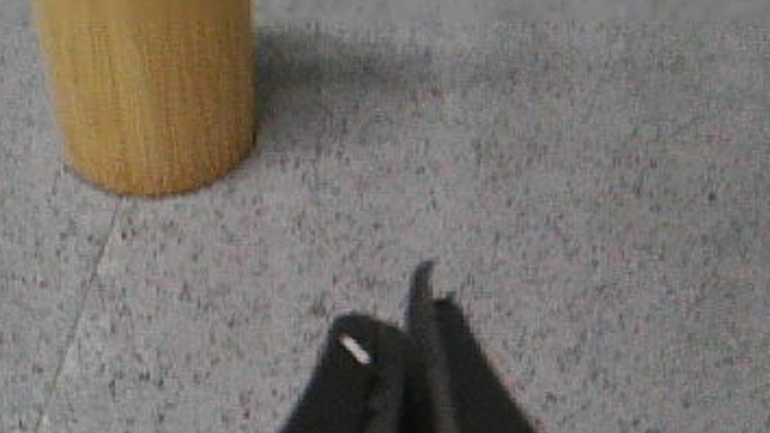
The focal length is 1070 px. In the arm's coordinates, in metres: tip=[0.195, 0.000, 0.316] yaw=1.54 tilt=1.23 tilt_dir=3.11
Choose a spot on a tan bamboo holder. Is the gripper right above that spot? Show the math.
Tan bamboo holder: pixel (138, 3)
Going straight down, the gripper lands: below the image
Offset right in the image ~ -0.086 m
Offset up in the image ~ 0.232 m
Image right, in the arm's axes = (cos(yaw), sin(yaw)) = (cos(1.54), sin(1.54)) = (0.031, 1.000)
Image up, in the arm's axes = (-sin(yaw), cos(yaw)) = (-1.000, 0.031)
Move = offset right * image right + offset up * image up = -0.086 * (0.031, 1.000) + 0.232 * (-1.000, 0.031) = (-0.235, -0.079) m
Target = tip + move = (0.195, 0.000) + (-0.235, -0.079) = (-0.040, -0.079) m
Distance to move = sqrt((-0.235)**2 + (-0.079)**2) = 0.248 m
Lined up (within 0.02 m)? 0.248 >= 0.02, so no
